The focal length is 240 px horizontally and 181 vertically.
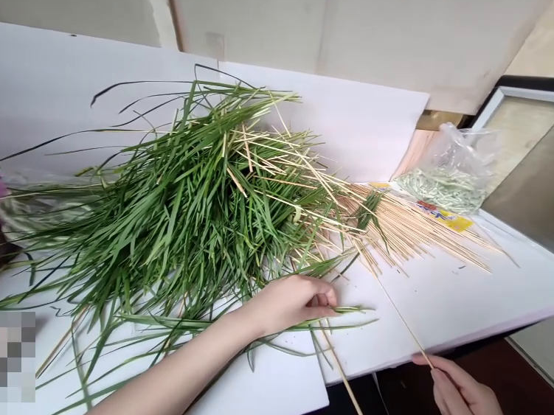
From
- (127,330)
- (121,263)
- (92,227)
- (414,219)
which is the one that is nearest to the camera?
(127,330)

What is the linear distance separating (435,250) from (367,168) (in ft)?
1.30

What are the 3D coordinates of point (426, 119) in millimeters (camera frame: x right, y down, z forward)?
(459, -362, 636)

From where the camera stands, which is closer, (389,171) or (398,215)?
(398,215)

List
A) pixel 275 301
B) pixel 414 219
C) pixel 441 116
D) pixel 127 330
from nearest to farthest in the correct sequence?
pixel 275 301 < pixel 127 330 < pixel 414 219 < pixel 441 116

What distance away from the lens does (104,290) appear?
0.38 meters

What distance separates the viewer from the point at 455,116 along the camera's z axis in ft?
2.25

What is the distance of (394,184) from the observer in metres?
0.74

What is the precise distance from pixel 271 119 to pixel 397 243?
18.51 inches

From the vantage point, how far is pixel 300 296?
287 millimetres

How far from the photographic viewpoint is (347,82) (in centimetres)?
52.6

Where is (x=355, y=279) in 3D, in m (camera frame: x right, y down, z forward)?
(0.138, 0.165, 0.393)

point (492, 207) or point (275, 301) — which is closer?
point (275, 301)

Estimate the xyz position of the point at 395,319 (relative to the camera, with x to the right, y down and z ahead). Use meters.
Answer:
(0.175, 0.220, 0.325)

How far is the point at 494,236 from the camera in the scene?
50.1 cm

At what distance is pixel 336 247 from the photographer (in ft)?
1.46

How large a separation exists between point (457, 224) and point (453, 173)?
18.6cm

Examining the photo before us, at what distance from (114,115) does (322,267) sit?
0.53 meters

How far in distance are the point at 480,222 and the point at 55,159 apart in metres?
1.09

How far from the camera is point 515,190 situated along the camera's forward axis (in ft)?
1.89

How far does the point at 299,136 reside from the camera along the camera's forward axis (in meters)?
0.49

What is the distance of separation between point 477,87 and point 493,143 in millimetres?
218

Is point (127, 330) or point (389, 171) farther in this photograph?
point (389, 171)
